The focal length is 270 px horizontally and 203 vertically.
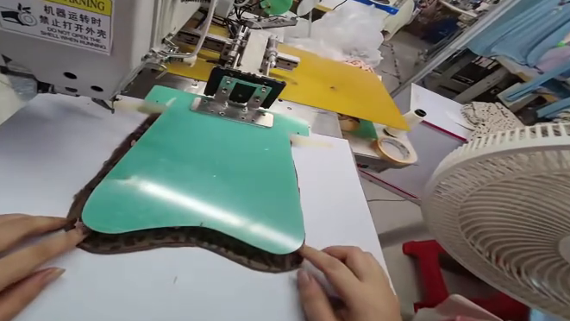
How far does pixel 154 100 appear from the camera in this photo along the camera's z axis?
0.339 m

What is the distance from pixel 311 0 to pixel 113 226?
825 mm

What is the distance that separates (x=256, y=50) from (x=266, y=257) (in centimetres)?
36.9

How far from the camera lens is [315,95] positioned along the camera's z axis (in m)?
0.554

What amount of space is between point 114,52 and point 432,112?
1356 mm

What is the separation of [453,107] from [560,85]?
94.6 cm

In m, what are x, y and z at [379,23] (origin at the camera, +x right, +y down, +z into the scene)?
(0.319, -0.591, 0.785)

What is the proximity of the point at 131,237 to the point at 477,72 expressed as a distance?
14.526 feet

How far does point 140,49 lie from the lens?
19.2 cm

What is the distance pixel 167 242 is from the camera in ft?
0.953

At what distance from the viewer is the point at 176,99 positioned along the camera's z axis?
34.9 centimetres

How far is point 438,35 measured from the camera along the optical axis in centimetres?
441.1

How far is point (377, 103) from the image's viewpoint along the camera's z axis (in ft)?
2.106

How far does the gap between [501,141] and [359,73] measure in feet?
1.587

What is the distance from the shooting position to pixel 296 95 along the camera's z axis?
53.0 centimetres

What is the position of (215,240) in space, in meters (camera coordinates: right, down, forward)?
(-0.071, 0.100, 0.309)

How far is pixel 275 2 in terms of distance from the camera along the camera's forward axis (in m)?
0.561

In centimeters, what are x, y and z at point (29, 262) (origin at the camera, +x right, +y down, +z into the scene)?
(-18.4, 9.3, 21.6)
